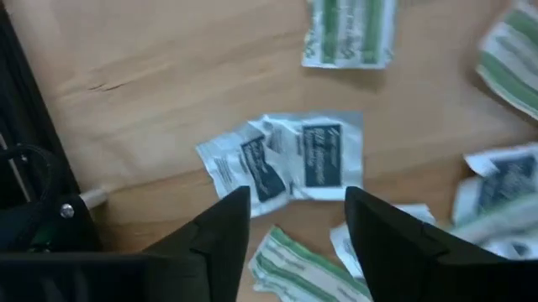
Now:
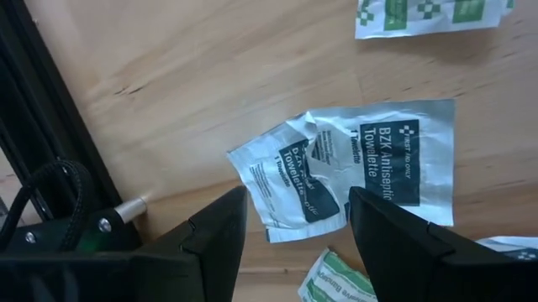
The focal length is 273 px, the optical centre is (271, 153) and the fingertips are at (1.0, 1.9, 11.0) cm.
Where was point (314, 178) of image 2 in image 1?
[268, 164]
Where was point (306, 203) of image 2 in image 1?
[261, 185]
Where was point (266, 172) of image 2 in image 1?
[229, 162]
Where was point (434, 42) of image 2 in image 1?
[350, 74]
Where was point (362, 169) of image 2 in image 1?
[303, 159]
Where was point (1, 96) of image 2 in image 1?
out of view
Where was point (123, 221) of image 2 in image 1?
[87, 207]
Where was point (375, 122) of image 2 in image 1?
[313, 125]
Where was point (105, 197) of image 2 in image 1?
[65, 185]
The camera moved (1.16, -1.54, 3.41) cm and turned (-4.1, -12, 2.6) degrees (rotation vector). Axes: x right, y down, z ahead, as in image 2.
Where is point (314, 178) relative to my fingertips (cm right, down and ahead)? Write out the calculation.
In image 1: (268, 164)
Lens distortion: small
Without the rotation = (268, 164) rotated by (4.1, 12, -2.6) degrees = (326, 143)
Shift in y = 143 - 178 = -35 px
Pixels from centre = 143 - 153 = -10 px
Depth = (focal length * move down - pixels from centre * move ahead) / shift = (273 * (-1.54) - (-10) * 3.41) / (-35) = (-420.42 - (-34.1)) / (-35) = -386.32 / (-35) = 11.0 cm
Right of the camera = (x - centre x) * depth / focal length = (314 - 271) * 11.0 / 273 = 1.7 cm
Down from the camera = (y - centre y) * depth / focal length = (178 - 153) * 11.0 / 273 = 1.0 cm
Offset = (right, down, depth) - fingertips = (1.7, 1.0, 11.0) - (1.0, 1.9, 11.0) = (0.7, -0.9, 0.0) cm
Between the fingers? yes
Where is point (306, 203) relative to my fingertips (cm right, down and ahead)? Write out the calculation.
In image 1: (261, 185)
Lens distortion: small
Without the rotation = (261, 185) rotated by (4.1, 12, -2.6) degrees = (320, 165)
Shift in y = 165 - 203 = -38 px
Pixels from centre = 165 - 153 = 12 px
Depth = (focal length * move down - pixels from centre * move ahead) / shift = (273 * (-1.54) - 12 * 3.41) / (-38) = (-420.42 - 40.92) / (-38) = -461.34 / (-38) = 12.1 cm
Right of the camera = (x - centre x) * depth / focal length = (306 - 271) * 12.1 / 273 = 1.6 cm
Down from the camera = (y - centre y) * depth / focal length = (203 - 153) * 12.1 / 273 = 2.2 cm
Offset = (right, down, depth) - fingertips = (1.6, 2.2, 12.1) - (1.0, 1.9, 11.0) = (0.6, 0.3, 1.1) cm
Between the fingers? maybe
